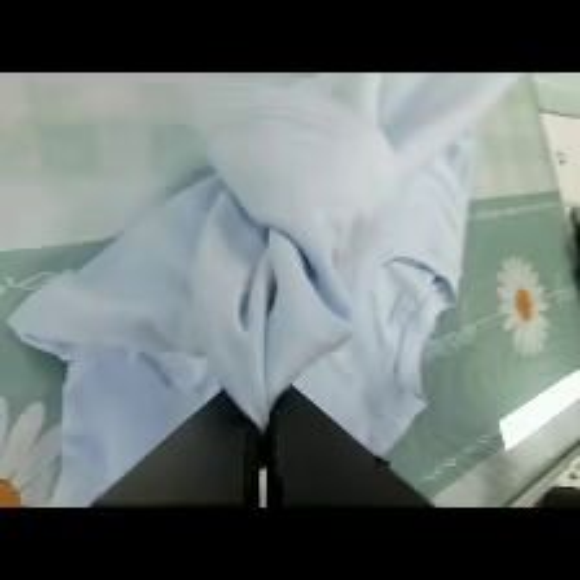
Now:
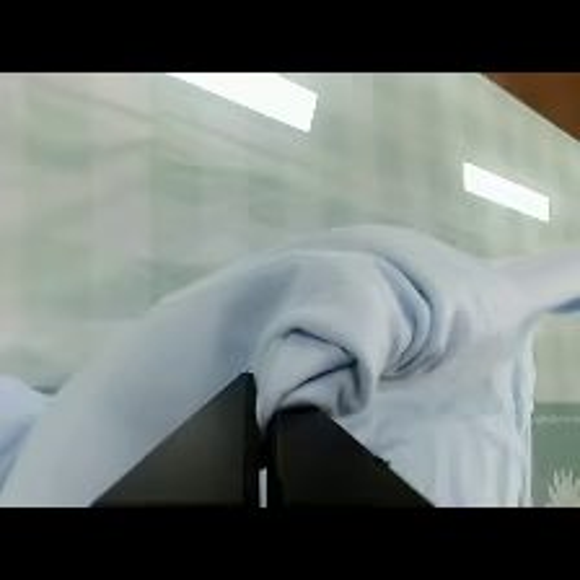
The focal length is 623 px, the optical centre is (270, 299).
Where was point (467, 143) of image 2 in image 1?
out of view
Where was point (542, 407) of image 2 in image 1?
[481, 204]
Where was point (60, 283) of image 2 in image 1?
out of view
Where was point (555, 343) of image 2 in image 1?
[486, 139]
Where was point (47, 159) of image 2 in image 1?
out of view
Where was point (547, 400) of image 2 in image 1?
[485, 196]
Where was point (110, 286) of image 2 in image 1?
out of view
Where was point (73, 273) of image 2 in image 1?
out of view
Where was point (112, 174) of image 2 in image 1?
out of view
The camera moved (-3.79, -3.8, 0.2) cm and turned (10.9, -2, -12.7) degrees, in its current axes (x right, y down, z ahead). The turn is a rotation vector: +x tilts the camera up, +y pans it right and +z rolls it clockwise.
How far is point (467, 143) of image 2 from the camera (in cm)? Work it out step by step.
Same point in image 1: out of view, so can't triangulate
Depth by eye ≈ 68.0 cm
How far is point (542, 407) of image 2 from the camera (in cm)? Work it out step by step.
Same point in image 1: (481, 204)
Lens distortion: small
With the camera's turn undone = (481, 204) rotated by (-10.9, 2, 12.7) degrees = (507, 373)
Parallax in x = 507 - 542 = -35 px
Pixels from centre = 507 - 270 = 237 px
Depth = (focal length · move right - pixels from centre · move ahead) / parallax = (623 · (-3.79) - 237 · 0.2) / (-35) = (-2361.17 - 47.4) / (-35) = -2408.57 / (-35) = 68.8 cm
